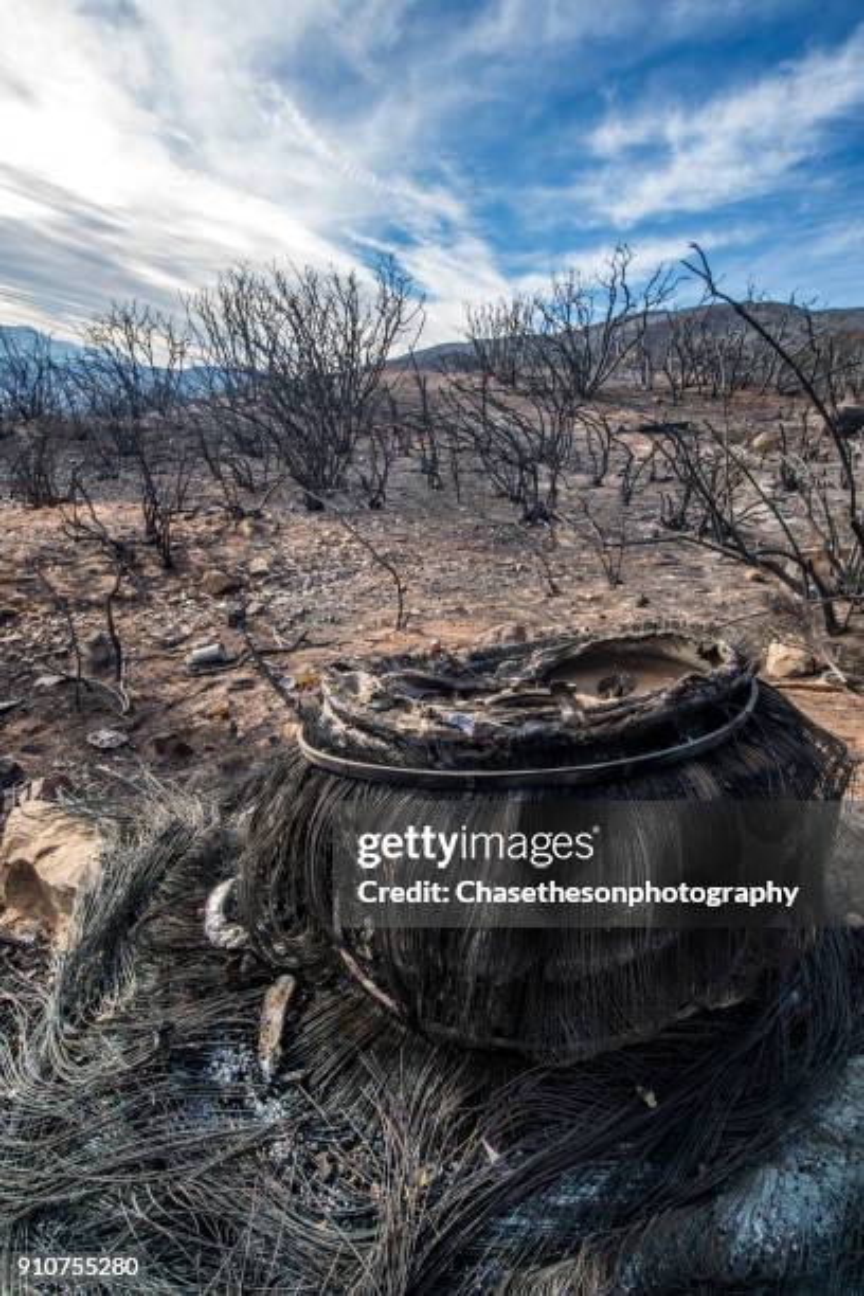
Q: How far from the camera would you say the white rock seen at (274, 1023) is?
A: approximately 1034 millimetres
